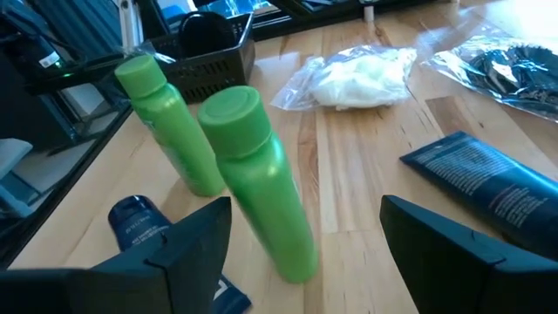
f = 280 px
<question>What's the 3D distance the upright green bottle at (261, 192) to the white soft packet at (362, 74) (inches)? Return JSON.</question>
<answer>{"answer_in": 6.4}</answer>
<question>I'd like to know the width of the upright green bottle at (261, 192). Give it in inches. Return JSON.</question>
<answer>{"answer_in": 0.9}</answer>
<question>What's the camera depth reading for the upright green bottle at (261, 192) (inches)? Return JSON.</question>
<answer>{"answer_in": 3.9}</answer>
